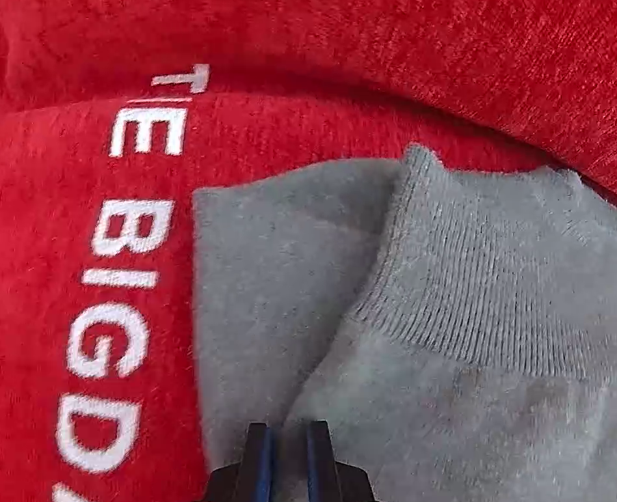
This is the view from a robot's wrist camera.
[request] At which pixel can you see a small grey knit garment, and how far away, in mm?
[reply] (x=513, y=381), 127 millimeters
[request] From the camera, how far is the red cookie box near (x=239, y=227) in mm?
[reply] I can't see the red cookie box here.
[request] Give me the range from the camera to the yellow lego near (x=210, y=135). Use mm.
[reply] I can't find the yellow lego in this picture.
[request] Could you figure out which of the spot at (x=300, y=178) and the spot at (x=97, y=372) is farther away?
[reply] the spot at (x=300, y=178)
